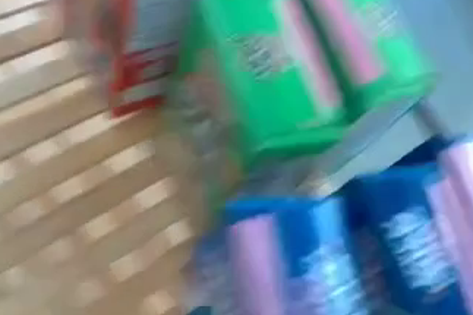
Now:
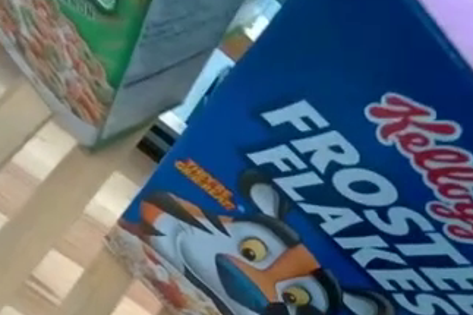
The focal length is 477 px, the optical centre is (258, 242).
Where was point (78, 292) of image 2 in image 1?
out of view
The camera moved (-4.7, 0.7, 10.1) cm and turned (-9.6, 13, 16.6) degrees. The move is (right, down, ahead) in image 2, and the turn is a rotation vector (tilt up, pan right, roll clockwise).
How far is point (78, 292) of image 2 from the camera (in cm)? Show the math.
In image 1: out of view, so can't triangulate
Estimated depth ≈ 14.5 cm
